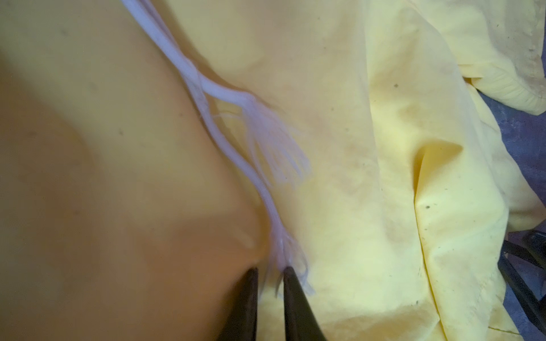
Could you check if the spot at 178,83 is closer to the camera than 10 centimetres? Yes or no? yes
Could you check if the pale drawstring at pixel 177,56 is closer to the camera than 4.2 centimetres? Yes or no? no
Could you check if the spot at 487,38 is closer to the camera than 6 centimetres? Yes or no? no
